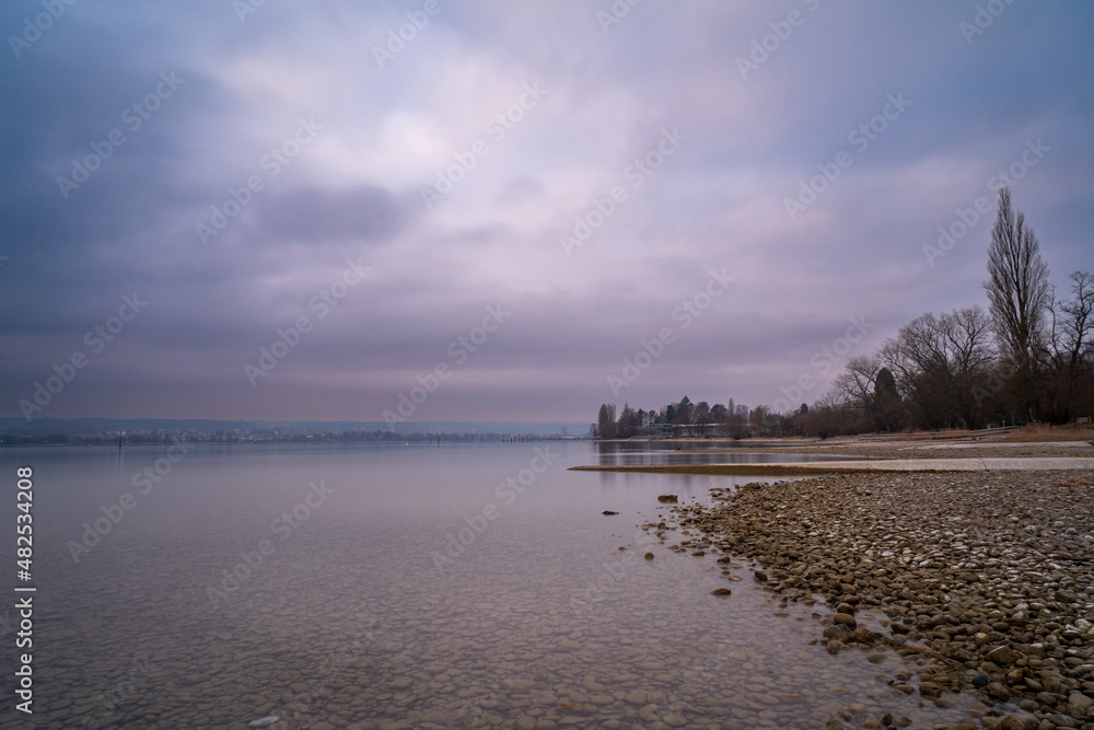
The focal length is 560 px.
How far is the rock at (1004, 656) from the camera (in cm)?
584.4
